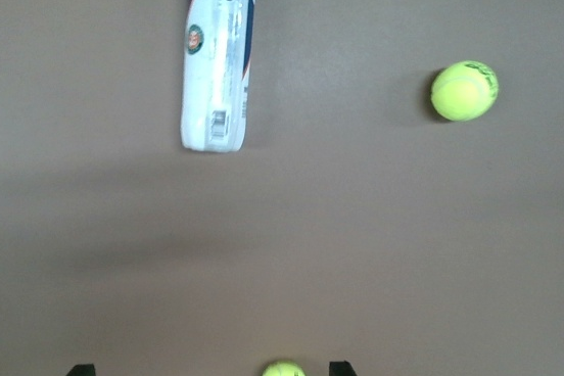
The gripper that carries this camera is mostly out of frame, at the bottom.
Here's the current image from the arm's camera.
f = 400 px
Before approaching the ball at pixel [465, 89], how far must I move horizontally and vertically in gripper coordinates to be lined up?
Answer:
Right: 26.5 centimetres; up: 17.7 centimetres
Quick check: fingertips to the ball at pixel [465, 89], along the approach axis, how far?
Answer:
29.3 centimetres
